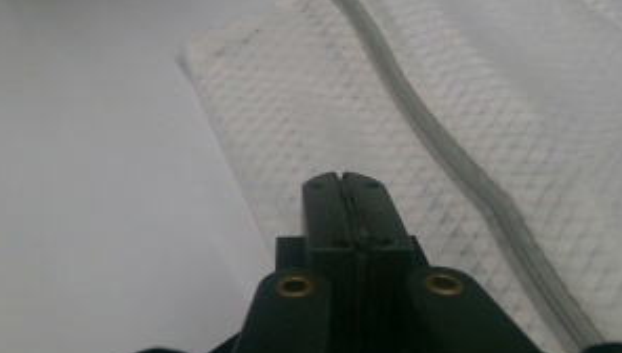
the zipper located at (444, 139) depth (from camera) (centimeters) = 18.9
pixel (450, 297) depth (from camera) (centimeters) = 6.7
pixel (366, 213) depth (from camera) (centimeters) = 8.8
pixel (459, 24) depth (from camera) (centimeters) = 22.2
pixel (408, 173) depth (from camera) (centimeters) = 18.2
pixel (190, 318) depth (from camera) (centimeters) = 15.6
